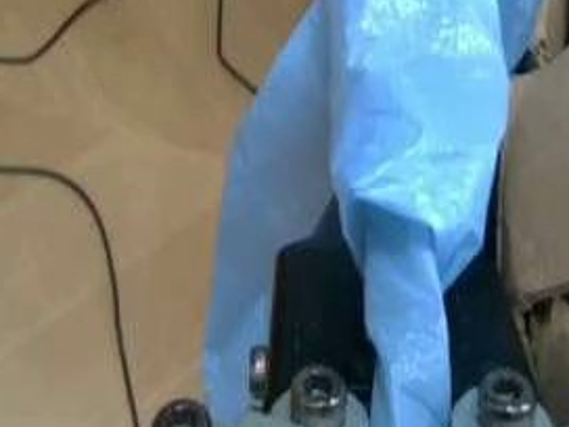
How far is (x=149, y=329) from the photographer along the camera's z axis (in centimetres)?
90.2

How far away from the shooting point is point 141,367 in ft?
2.89

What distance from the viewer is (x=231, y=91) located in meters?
1.08

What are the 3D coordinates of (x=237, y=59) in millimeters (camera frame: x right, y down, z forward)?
(-72, -187, 1112)

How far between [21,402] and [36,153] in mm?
269

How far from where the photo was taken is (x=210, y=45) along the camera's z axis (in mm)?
1108

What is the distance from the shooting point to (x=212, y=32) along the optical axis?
1.12 metres

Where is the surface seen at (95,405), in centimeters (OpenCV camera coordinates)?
(-23.1, 17.8, 85.0)

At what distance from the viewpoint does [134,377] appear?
2.865ft

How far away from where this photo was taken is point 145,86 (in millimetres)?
1046

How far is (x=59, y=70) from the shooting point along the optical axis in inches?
40.24

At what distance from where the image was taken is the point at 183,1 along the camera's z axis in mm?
1130

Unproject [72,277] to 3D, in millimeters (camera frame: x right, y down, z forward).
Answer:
(-275, 63, 904)
